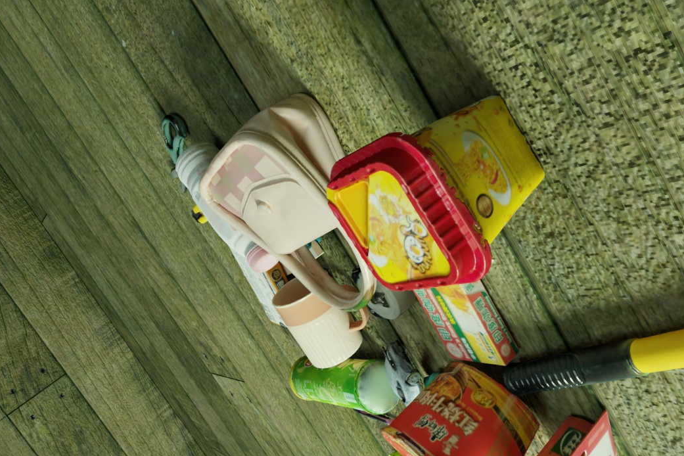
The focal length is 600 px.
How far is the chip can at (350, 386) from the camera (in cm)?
87.3
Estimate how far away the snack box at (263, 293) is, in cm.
86.1
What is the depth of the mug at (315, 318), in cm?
79.0
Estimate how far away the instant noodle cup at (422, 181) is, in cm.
44.5
